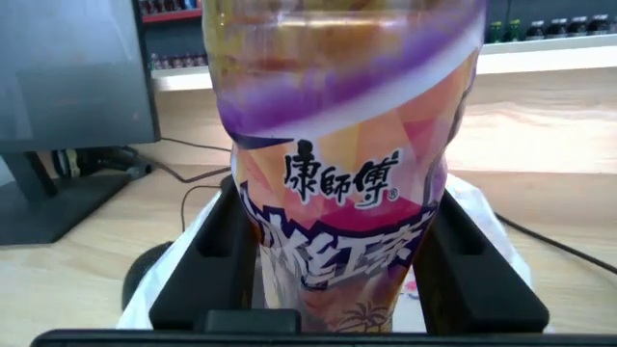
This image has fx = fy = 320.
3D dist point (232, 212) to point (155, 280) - 141 mm
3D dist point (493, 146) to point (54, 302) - 576 mm
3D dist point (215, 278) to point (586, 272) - 378 mm
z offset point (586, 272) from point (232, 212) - 210 mm
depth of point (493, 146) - 461 mm
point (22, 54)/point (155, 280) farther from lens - point (22, 54)
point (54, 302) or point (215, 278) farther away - point (54, 302)
